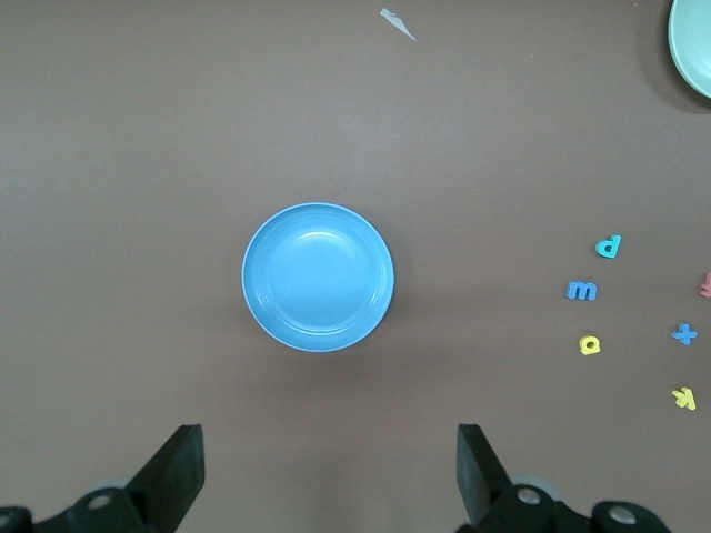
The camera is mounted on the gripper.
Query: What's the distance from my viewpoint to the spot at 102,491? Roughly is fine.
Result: 0.11 m.
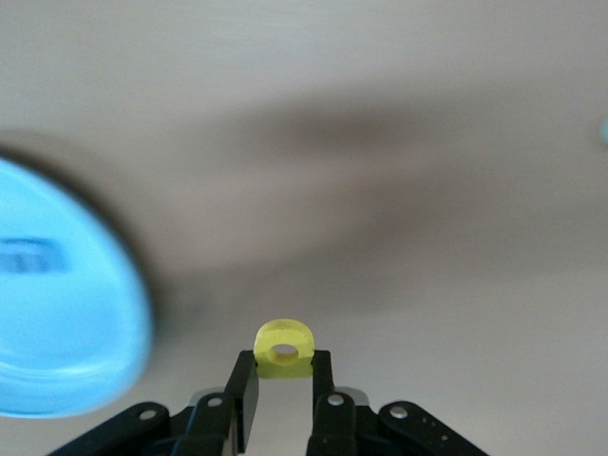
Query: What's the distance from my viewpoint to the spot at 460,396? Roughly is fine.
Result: 0.28 m.
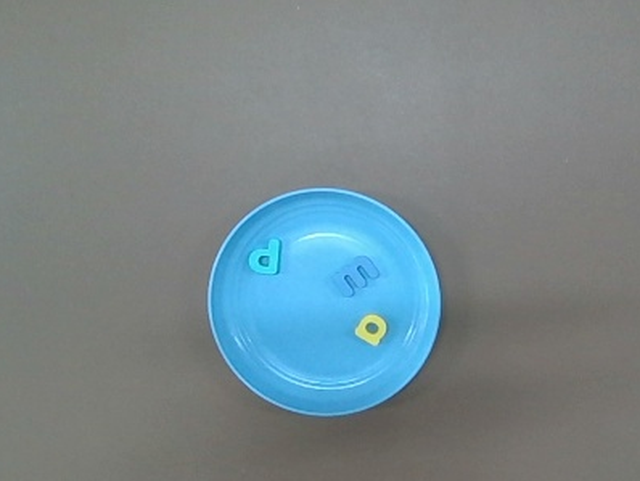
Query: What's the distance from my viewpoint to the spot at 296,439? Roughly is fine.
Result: 0.57 m.
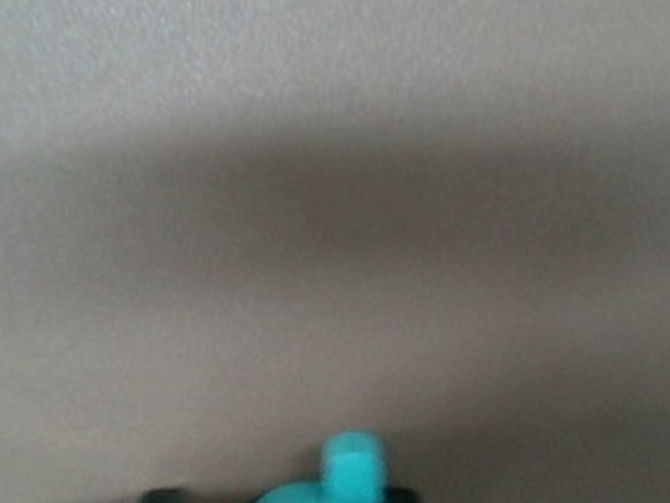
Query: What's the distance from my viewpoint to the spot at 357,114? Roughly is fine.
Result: 0.14 m.
